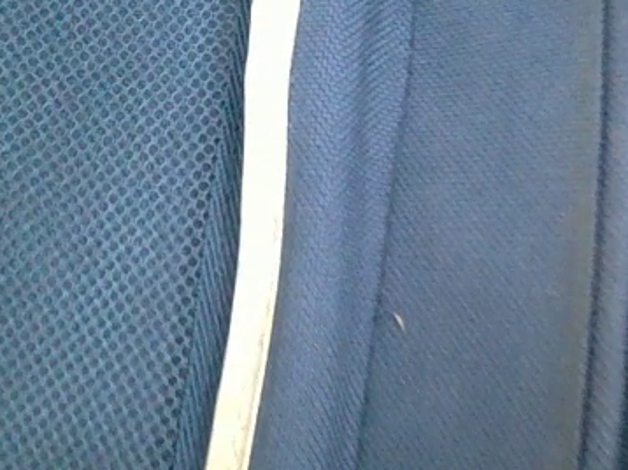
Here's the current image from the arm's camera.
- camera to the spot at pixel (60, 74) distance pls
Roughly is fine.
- 11 centimetres
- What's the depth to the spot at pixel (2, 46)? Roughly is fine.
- 11 centimetres
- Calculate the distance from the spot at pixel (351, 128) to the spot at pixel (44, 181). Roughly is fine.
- 5 centimetres
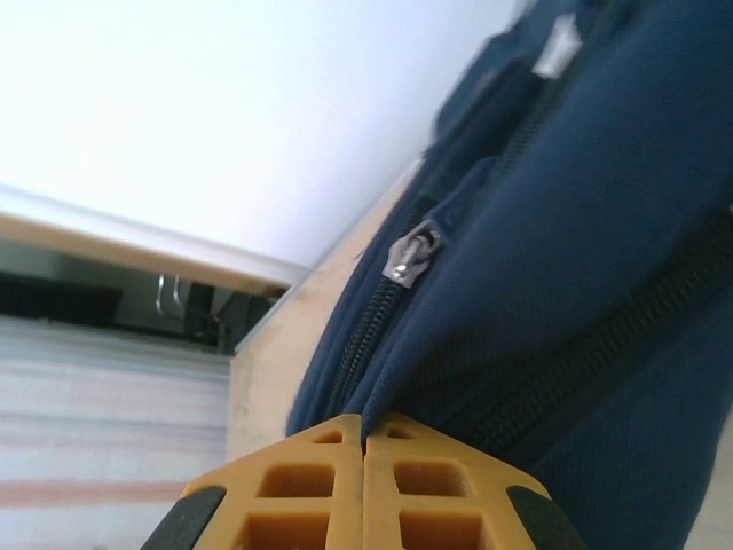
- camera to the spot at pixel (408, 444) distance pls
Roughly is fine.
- 8 centimetres
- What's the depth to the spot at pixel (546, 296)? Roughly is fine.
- 9 centimetres
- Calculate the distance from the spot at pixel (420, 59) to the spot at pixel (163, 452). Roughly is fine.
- 79 centimetres
